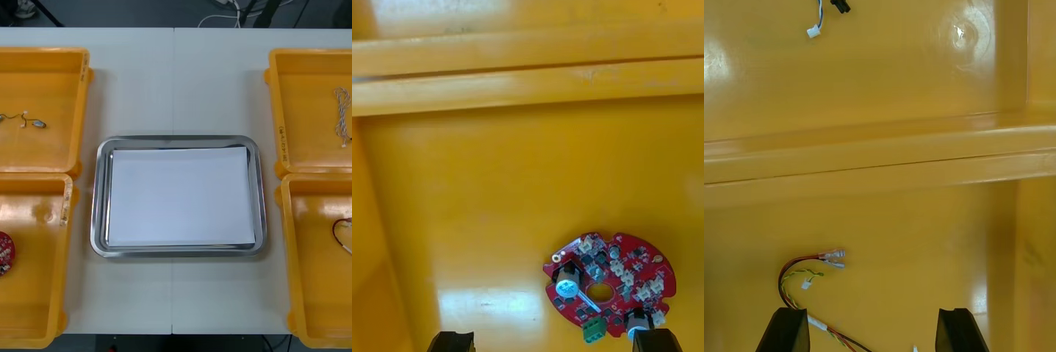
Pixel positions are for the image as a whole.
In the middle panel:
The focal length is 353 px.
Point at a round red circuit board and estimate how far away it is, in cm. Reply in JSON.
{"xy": [608, 286], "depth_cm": 25.6}
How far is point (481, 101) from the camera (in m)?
0.16
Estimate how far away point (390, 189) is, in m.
0.24
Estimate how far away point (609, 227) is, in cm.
24.7
